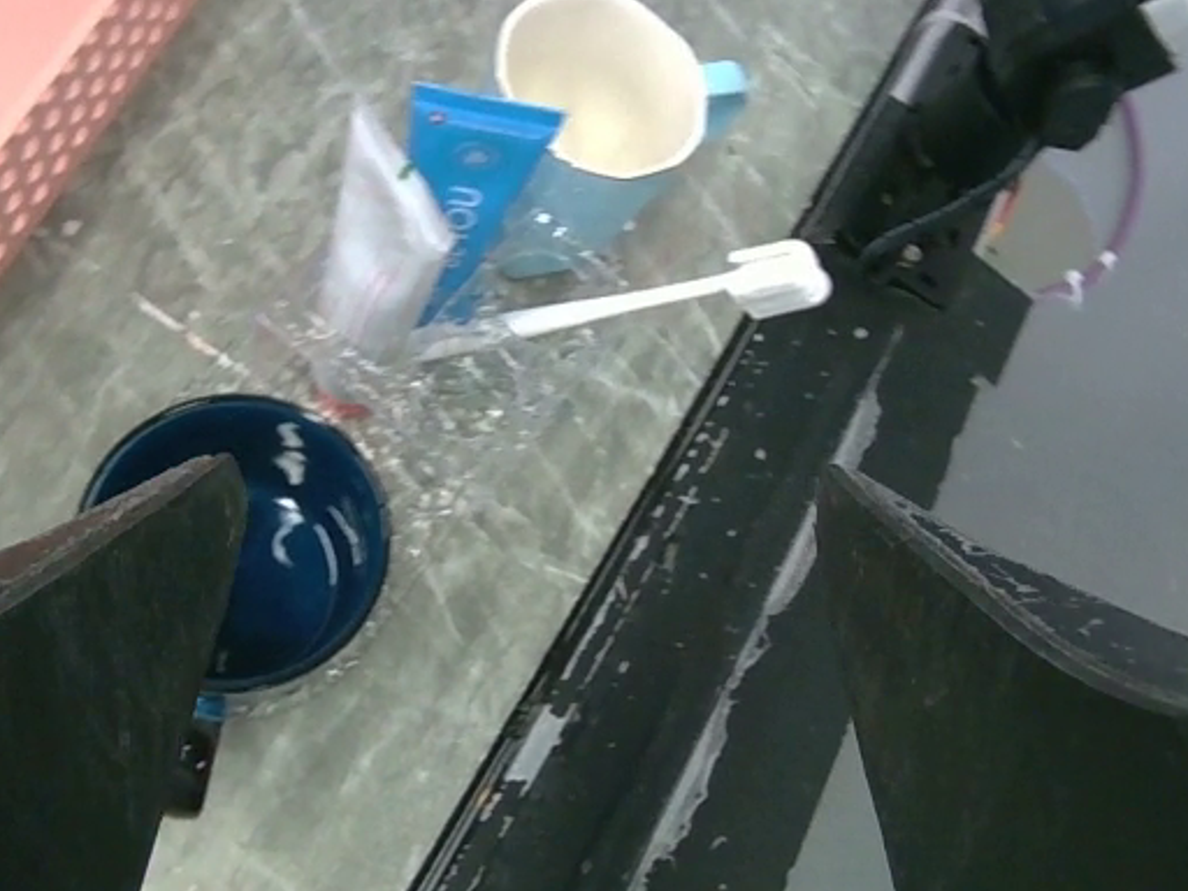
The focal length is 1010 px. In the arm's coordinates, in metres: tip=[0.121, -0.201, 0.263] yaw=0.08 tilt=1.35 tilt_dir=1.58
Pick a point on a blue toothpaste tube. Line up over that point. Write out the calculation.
Blue toothpaste tube: at (483, 135)
Spot straight below the gripper: (340, 699)
Offset right in the picture ~ 0.010 m
Offset up in the picture ~ 0.146 m
Picture right, in the arm's axes = (cos(yaw), sin(yaw)) = (cos(0.08), sin(0.08)) = (0.997, 0.080)
Picture up, in the arm's axes = (-sin(yaw), cos(yaw)) = (-0.080, 0.997)
Move = offset right * picture right + offset up * picture up = 0.010 * (0.997, 0.080) + 0.146 * (-0.080, 0.997) = (-0.002, 0.146) m
Target = tip + move = (0.121, -0.201) + (-0.002, 0.146) = (0.119, -0.055) m
Distance to move = sqrt((-0.002)**2 + 0.146**2) = 0.146 m
Lined up to begin with (within 0.02 m)? 0.146 >= 0.02, so no
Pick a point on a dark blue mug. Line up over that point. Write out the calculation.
Dark blue mug: at (312, 569)
Spot straight below the gripper: (340, 699)
Offset right in the picture ~ -0.018 m
Offset up in the picture ~ 0.041 m
Picture right, in the arm's axes = (cos(yaw), sin(yaw)) = (cos(0.08), sin(0.08)) = (0.997, 0.080)
Picture up, in the arm's axes = (-sin(yaw), cos(yaw)) = (-0.080, 0.997)
Move = offset right * picture right + offset up * picture up = -0.018 * (0.997, 0.080) + 0.041 * (-0.080, 0.997) = (-0.021, 0.039) m
Target = tip + move = (0.121, -0.201) + (-0.021, 0.039) = (0.100, -0.162) m
Distance to move = sqrt((-0.021)**2 + 0.039**2) = 0.044 m
Lined up to begin with (within 0.02 m)? 0.044 >= 0.02, so no
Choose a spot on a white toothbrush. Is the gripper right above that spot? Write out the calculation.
White toothbrush: at (776, 281)
Spot straight below the gripper: (340, 699)
Offset right in the picture ~ 0.106 m
Offset up in the picture ~ 0.113 m
Picture right, in the arm's axes = (cos(yaw), sin(yaw)) = (cos(0.08), sin(0.08)) = (0.997, 0.080)
Picture up, in the arm's axes = (-sin(yaw), cos(yaw)) = (-0.080, 0.997)
Move = offset right * picture right + offset up * picture up = 0.106 * (0.997, 0.080) + 0.113 * (-0.080, 0.997) = (0.097, 0.121) m
Target = tip + move = (0.121, -0.201) + (0.097, 0.121) = (0.218, -0.080) m
Distance to move = sqrt(0.097**2 + 0.121**2) = 0.155 m
Lined up (within 0.02 m)? 0.155 >= 0.02, so no
